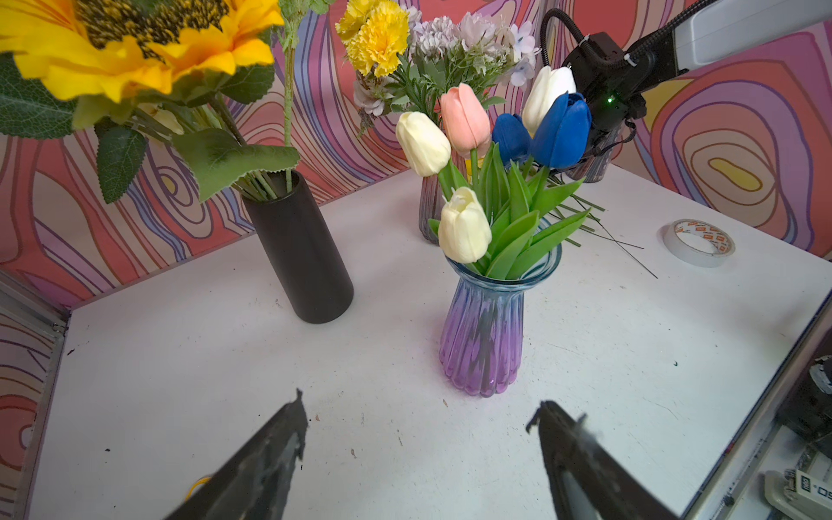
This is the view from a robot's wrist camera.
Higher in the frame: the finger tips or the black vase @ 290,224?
the black vase @ 290,224
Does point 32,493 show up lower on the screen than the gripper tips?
yes
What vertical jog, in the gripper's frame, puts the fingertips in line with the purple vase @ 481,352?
down 0.139m
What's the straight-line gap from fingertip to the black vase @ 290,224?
approximately 0.298m
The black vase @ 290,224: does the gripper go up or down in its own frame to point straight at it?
down
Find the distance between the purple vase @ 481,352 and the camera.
approximately 0.310m
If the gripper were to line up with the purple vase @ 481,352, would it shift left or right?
right
